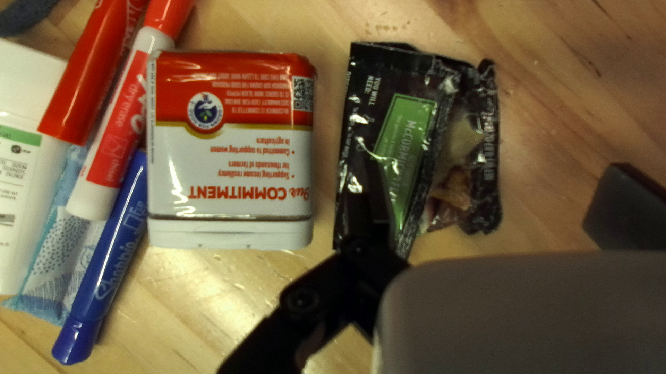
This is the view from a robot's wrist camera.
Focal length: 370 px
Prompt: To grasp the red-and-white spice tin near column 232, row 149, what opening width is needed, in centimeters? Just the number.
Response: 6.7

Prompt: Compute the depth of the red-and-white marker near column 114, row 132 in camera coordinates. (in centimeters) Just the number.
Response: 16.8

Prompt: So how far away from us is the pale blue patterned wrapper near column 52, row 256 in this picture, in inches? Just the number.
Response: 7.0

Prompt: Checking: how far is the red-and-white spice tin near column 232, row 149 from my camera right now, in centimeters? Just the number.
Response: 15.0

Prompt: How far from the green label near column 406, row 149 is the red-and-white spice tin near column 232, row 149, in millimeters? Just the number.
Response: 79

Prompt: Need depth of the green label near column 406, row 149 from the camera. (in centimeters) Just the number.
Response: 17.4

